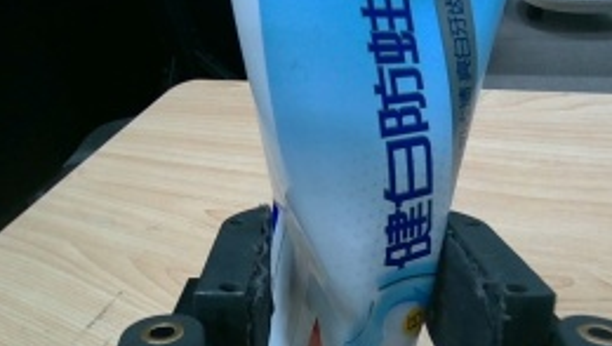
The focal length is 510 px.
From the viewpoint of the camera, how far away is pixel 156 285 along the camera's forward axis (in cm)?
30.3

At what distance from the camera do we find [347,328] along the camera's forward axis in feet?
0.28

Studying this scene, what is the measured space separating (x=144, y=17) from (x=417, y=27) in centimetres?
165.9

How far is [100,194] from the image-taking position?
1.313 feet

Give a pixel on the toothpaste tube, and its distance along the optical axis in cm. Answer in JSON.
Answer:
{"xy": [361, 170], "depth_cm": 7.6}

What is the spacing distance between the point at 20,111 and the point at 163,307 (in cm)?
123.4

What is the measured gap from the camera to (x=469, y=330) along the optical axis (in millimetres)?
78

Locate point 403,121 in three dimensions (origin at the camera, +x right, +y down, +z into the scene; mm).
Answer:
(14, -7, 76)

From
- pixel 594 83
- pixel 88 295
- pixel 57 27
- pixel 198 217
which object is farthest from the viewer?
pixel 594 83

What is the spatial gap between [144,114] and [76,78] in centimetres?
106.6

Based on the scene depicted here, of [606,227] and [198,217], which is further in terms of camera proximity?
[198,217]

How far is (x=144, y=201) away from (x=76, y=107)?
1211mm

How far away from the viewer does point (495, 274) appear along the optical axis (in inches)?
2.95

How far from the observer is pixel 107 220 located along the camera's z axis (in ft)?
1.21

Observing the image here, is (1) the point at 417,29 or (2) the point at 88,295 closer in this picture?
(1) the point at 417,29

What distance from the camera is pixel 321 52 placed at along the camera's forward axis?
0.07 m

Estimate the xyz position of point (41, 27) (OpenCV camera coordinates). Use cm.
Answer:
(-66.5, -36.4, 130.9)

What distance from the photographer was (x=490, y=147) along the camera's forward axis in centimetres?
34.6
